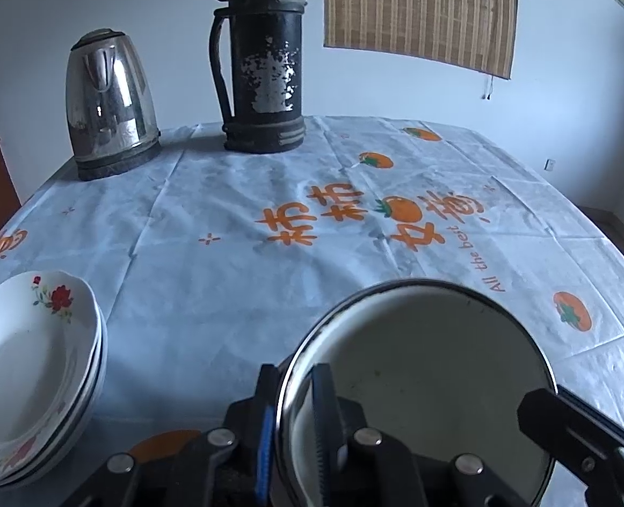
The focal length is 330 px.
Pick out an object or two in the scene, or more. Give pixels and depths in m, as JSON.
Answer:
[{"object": "black thermos", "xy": [265, 53], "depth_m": 0.398}, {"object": "steel kettle", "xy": [109, 101], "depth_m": 0.399}, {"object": "bench", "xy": [208, 289], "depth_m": 0.253}, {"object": "orange coaster", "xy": [163, 444], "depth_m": 0.150}, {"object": "white enamel bowl", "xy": [439, 381], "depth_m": 0.128}]

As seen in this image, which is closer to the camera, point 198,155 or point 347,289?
point 347,289

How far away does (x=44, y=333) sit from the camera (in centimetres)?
18.1

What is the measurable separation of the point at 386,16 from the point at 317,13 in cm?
37.1

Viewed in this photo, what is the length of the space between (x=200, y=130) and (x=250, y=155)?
20.4 cm

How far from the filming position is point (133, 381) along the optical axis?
181mm

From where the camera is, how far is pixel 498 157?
1.917ft

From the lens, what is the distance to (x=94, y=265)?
27.3 centimetres

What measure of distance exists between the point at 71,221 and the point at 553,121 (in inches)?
105.28

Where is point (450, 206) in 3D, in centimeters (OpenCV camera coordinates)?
(17.3, -6.2, 38.3)

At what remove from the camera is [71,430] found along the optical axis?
117 mm

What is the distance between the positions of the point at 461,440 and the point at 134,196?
430 millimetres

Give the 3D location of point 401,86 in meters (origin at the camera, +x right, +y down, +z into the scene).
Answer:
(0.510, -0.960, 1.651)

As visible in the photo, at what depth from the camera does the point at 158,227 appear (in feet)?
1.06

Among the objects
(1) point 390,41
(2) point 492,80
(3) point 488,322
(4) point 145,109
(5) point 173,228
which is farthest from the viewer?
(2) point 492,80

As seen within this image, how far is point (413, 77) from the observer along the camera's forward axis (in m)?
1.62

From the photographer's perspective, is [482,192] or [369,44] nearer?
[482,192]

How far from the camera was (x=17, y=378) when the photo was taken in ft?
0.49
